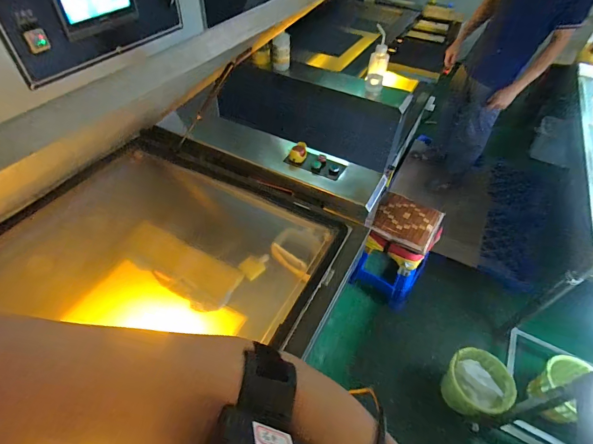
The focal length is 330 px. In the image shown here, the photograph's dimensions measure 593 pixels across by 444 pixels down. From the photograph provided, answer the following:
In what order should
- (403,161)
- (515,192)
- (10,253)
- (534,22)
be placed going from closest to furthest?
(10,253) < (534,22) < (515,192) < (403,161)

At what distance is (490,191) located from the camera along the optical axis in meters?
2.418

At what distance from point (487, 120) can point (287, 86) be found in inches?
48.88

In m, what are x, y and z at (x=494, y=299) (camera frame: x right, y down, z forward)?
(1.173, 0.457, 1.943)

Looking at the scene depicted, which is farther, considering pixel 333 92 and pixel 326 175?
pixel 333 92

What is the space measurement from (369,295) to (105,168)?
1.405m

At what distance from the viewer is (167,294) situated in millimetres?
1018

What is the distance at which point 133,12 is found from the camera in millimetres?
783

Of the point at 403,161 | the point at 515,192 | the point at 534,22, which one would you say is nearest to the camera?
the point at 534,22

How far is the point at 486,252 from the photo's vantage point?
6.689 ft

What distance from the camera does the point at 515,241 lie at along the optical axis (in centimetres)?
192.4

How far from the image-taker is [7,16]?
57.8 cm

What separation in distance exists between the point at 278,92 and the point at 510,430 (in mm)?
1855

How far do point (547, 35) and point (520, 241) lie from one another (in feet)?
3.470

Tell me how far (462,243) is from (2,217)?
257.6 cm

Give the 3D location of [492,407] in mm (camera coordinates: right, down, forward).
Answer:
(870, 822, 1454)

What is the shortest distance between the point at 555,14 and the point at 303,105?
1.211 meters

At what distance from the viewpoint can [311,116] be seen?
66.01 inches

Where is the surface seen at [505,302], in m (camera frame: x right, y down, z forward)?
(1.174, 0.453, 1.845)

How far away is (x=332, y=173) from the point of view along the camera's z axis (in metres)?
1.006

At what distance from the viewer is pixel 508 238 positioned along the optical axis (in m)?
2.026

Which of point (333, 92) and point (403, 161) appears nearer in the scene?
point (333, 92)

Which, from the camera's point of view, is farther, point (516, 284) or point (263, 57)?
point (516, 284)
